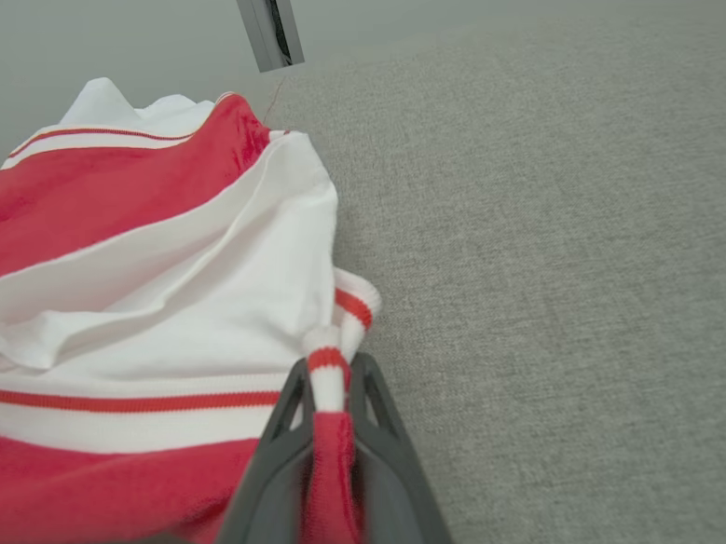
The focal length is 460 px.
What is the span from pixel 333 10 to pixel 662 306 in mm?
578

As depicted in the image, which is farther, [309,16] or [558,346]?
[309,16]

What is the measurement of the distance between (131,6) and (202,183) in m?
0.502

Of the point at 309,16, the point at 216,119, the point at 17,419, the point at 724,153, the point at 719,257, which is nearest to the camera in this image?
the point at 17,419

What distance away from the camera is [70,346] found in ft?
0.452

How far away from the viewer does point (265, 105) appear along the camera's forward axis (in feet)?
0.948

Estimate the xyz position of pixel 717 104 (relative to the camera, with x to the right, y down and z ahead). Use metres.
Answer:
(0.156, -0.074, 0.214)

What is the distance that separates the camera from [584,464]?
0.379 ft

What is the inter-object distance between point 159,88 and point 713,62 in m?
0.606

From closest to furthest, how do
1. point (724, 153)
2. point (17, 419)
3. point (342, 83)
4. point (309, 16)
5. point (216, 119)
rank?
point (17, 419)
point (724, 153)
point (216, 119)
point (342, 83)
point (309, 16)

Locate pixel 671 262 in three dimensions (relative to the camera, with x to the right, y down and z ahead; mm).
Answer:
(98, -3, 154)

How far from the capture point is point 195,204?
196mm

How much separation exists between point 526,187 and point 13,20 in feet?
2.222

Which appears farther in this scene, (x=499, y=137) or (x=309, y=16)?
(x=309, y=16)

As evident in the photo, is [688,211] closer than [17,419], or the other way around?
[17,419]

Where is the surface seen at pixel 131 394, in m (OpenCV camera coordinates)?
(-0.066, 0.035, 0.126)

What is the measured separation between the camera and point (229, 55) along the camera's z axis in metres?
0.609

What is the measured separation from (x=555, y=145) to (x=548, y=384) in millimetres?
117

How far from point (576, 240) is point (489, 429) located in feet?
0.253

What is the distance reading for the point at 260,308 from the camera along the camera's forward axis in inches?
5.25

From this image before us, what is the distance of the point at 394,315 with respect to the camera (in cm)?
15.2

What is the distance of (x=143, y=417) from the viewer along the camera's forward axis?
0.122 m

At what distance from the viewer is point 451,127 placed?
0.228 m
